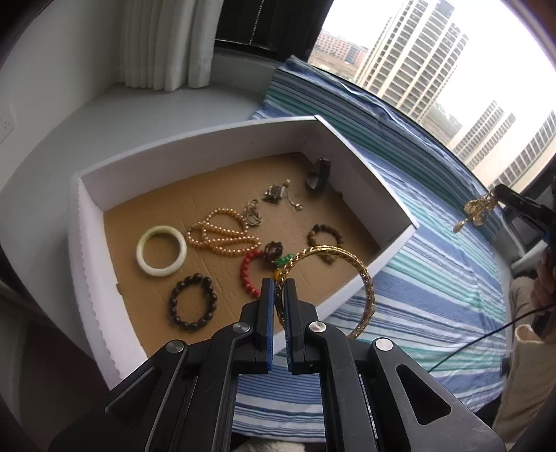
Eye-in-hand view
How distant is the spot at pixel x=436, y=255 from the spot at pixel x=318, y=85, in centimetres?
59
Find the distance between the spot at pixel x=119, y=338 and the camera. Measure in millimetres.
161
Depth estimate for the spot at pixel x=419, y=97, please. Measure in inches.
22
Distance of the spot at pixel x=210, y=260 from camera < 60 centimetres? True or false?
True.
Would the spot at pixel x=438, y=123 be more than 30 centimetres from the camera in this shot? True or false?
True.
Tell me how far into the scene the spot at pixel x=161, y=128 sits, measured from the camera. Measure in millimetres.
422
